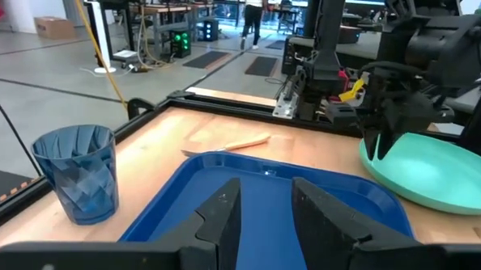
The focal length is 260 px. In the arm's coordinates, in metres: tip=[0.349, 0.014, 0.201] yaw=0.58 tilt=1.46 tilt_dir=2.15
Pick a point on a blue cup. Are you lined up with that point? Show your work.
Blue cup: pixel (61, 146)
Spot straight below the gripper: below the picture
Offset right in the picture: about -0.240 m
Offset up in the picture: about 0.214 m
Picture right, in the arm's axes = (cos(yaw), sin(yaw)) = (cos(0.58), sin(0.58)) = (0.836, 0.548)
Picture up, in the arm's axes = (-sin(yaw), cos(yaw)) = (-0.548, 0.836)
Move = offset right * picture right + offset up * picture up = -0.240 * (0.836, 0.548) + 0.214 * (-0.548, 0.836) = (-0.318, 0.047) m
Goal = tip + move = (0.349, 0.014) + (-0.318, 0.047) = (0.031, 0.061) m
Distance to move = sqrt((-0.318)^2 + 0.047^2) = 0.321 m
Lined up (within 0.02 m)? 0.321 >= 0.02, so no
